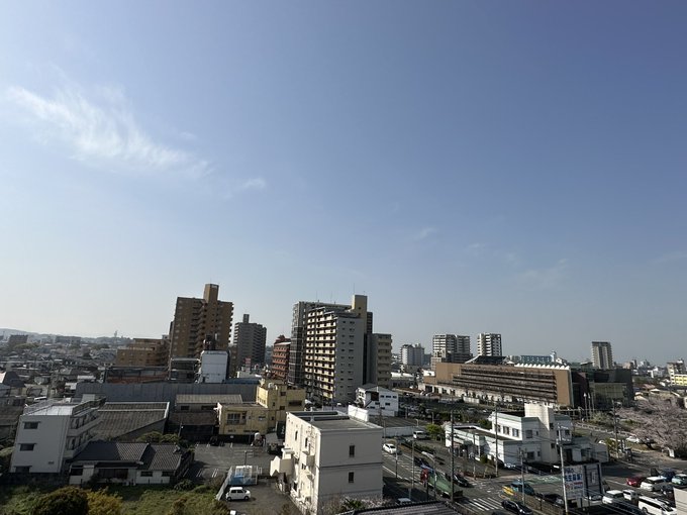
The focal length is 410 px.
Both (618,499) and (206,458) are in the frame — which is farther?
(206,458)

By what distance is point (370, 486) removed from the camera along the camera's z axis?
32.1 meters

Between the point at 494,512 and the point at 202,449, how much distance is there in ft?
117

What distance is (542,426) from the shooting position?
5022cm

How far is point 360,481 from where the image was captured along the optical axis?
105 feet

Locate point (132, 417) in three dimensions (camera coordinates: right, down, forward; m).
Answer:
(-28.33, 21.54, 55.28)

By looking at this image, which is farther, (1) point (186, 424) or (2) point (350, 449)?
(1) point (186, 424)

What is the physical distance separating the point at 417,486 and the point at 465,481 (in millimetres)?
5134

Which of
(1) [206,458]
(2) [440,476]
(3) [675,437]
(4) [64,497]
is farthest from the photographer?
(3) [675,437]

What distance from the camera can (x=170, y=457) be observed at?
39125 mm

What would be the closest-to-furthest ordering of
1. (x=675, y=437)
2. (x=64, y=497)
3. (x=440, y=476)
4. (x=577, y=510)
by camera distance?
(x=64, y=497), (x=577, y=510), (x=440, y=476), (x=675, y=437)

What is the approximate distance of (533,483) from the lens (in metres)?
41.2

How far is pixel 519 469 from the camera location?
46.2m

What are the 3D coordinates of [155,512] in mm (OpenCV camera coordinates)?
(-13838, 18735, 30188)

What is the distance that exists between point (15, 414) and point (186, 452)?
30.3 m

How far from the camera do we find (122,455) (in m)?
39.0

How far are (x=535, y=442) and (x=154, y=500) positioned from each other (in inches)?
1644

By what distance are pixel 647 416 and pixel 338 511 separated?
61.7 meters

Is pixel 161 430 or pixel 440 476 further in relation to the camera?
pixel 161 430

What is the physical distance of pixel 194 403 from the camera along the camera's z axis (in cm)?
6612

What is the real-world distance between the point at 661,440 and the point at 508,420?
983 inches

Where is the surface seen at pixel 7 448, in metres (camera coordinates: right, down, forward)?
(-35.06, 19.98, 42.91)

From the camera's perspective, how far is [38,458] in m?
38.2
